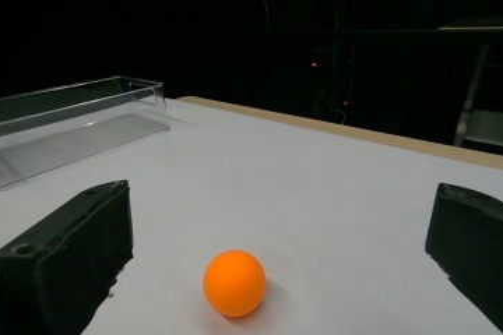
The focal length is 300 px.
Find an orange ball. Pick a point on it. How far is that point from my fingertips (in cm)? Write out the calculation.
Where the fingertips would meet: at (271, 190), depth ≈ 11.2 cm
Orange ball: at (235, 284), depth ≈ 17.7 cm
Forward = object depth - fingertip depth = 17.7 - 11.2 = 6.5 cm
Right of the fingertips ≈ -1.6 cm
Down from the fingertips ≈ 5.9 cm
Total distance = √(forward² + right² + down²) = √(6.5² + (-1.6)² + 5.9²) = 8.9 cm
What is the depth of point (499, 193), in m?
0.297
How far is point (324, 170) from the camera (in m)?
0.358
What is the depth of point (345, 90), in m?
1.649
